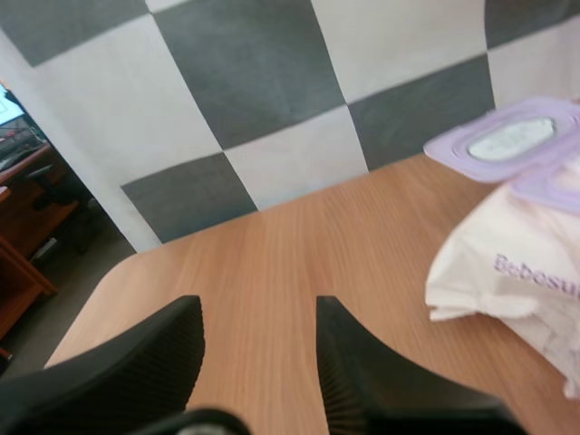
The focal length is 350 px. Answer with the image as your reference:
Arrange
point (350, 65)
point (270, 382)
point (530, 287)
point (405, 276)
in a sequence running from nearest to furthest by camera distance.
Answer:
point (530, 287) → point (270, 382) → point (405, 276) → point (350, 65)

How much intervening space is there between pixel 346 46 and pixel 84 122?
0.31 metres

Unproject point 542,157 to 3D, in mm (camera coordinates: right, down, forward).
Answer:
(153, -37, 217)

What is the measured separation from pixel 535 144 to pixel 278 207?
0.945 ft

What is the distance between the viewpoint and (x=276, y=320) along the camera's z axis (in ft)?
0.98

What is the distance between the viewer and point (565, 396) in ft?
0.59

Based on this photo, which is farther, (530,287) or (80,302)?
(80,302)

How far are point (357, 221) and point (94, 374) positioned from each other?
31.8 cm

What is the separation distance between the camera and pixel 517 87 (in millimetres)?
383

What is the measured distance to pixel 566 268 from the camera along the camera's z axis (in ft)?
0.52

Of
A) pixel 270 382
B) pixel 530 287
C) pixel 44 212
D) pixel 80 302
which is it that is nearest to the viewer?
pixel 530 287

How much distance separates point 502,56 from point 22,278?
8.097 feet

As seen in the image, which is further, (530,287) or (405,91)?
(405,91)

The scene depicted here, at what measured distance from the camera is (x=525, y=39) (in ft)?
1.17

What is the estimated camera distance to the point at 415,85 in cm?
38.9

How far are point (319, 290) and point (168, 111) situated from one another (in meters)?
0.26

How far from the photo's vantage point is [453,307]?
0.664 feet

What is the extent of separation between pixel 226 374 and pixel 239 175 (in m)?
0.24

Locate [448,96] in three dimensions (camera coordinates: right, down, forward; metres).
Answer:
(0.170, -0.135, 0.392)

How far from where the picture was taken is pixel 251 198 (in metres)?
0.47

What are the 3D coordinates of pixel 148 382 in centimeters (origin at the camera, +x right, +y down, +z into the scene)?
(-3.4, 3.8, 8.0)

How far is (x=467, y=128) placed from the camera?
0.880 feet

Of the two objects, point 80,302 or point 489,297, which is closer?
point 489,297
